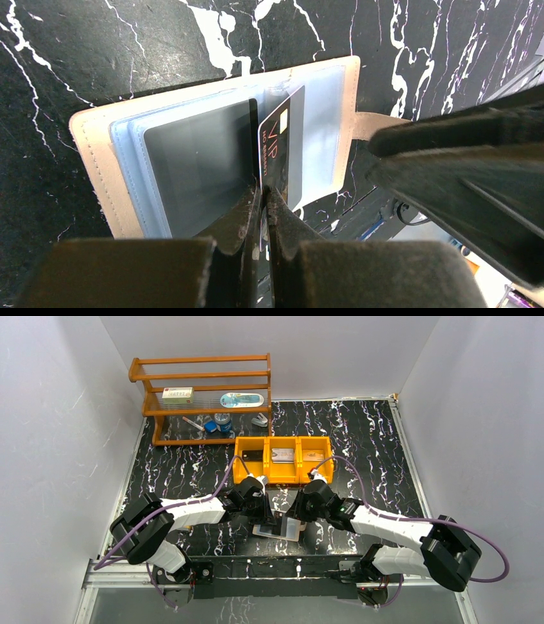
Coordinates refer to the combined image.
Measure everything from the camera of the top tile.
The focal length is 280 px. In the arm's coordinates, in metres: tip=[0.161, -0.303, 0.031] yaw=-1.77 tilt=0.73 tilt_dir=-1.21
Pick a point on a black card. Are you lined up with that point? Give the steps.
Black card: pixel (282, 144)
Where the gripper would land if lowered straight down: (254, 182)
Gap right in the picture: about 0.015 m
Gap up in the picture: about 0.021 m
Picture right, in the arm's axes = (cos(yaw), sin(yaw)) = (cos(-1.77), sin(-1.77)) = (-0.198, -0.980)
Picture up, in the arm's axes = (-sin(yaw), cos(yaw)) = (0.980, -0.198)
Move = gap right * picture right + gap up * picture up = 0.015 * (-0.198, -0.980) + 0.021 * (0.980, -0.198) = (0.018, -0.019) m
Target = tip + move = (0.161, -0.303) + (0.018, -0.019) = (0.179, -0.322) m
Length of the move = sqrt(0.018^2 + (-0.019)^2) = 0.026 m
Lined up (within 0.02 m)? 0.026 >= 0.02, so no
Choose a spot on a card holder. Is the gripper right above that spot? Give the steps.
Card holder: pixel (96, 160)
Where the gripper would land if lowered straight down: (254, 182)
Gap right in the picture: about -0.069 m
Gap up in the picture: about 0.037 m
Picture right, in the arm's axes = (cos(yaw), sin(yaw)) = (cos(-1.77), sin(-1.77)) = (-0.198, -0.980)
Picture up, in the arm's axes = (-sin(yaw), cos(yaw)) = (0.980, -0.198)
Move = gap right * picture right + gap up * picture up = -0.069 * (-0.198, -0.980) + 0.037 * (0.980, -0.198) = (0.050, 0.060) m
Target = tip + move = (0.161, -0.303) + (0.050, 0.060) = (0.211, -0.243) m
Length of the move = sqrt(0.050^2 + 0.060^2) = 0.078 m
Lined up (within 0.02 m)? 0.078 >= 0.02, so no
